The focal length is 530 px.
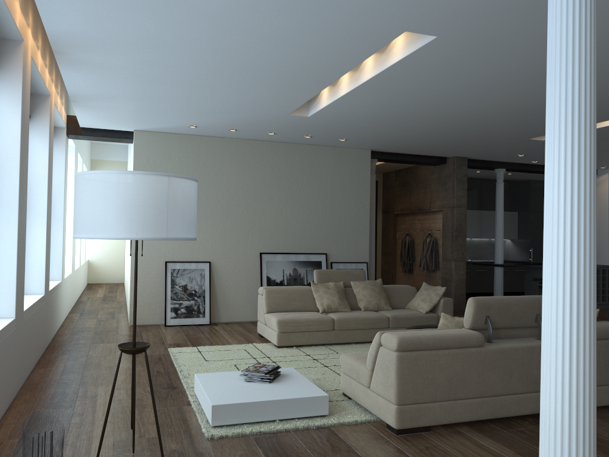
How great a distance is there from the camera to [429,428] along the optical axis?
12.6 feet

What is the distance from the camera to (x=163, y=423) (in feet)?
12.7

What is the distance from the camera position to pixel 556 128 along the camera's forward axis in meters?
1.86

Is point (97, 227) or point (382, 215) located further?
point (382, 215)

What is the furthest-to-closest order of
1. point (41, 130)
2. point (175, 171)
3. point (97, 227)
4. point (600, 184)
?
point (600, 184) > point (175, 171) > point (41, 130) > point (97, 227)

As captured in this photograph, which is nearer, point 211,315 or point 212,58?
point 212,58

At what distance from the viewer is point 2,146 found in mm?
4369

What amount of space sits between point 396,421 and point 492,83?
3513 mm

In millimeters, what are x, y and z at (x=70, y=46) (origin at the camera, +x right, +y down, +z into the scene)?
(-2012, -1567, 4535)

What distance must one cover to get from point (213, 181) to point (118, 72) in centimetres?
335

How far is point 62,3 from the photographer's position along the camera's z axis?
3694 millimetres

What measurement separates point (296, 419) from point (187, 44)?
124 inches

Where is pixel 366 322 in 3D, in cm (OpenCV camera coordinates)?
(80, 122, 689)

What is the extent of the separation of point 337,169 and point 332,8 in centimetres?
554

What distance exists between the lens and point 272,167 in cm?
880

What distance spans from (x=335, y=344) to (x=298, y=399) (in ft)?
9.49

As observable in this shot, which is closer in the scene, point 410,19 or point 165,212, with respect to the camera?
point 165,212

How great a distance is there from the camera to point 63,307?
8264 millimetres

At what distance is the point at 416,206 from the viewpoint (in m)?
11.3

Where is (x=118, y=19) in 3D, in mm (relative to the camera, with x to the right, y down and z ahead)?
(-1397, -1566, 3950)

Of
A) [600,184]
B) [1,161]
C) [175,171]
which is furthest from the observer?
[600,184]

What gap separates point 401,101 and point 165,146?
3.91 metres

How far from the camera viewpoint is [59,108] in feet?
23.1
